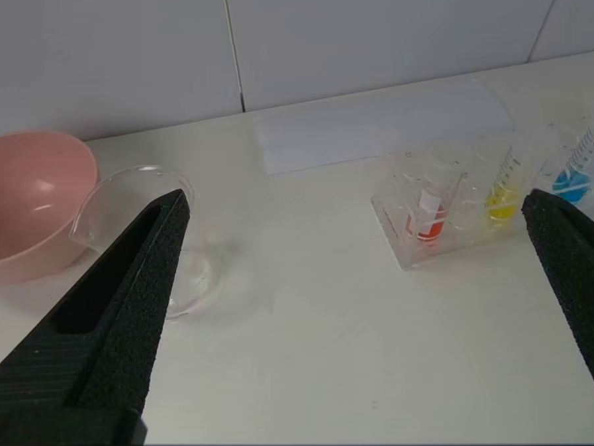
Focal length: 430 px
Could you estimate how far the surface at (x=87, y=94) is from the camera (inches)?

about 18.3 in

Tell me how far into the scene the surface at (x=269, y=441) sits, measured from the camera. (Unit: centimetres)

about 31.2 cm

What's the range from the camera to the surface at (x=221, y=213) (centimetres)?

about 43.5 cm

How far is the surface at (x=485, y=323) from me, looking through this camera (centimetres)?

about 35.3 cm

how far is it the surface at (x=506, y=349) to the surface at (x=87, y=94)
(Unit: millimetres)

about 478 mm

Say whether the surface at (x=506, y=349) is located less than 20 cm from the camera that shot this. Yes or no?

no

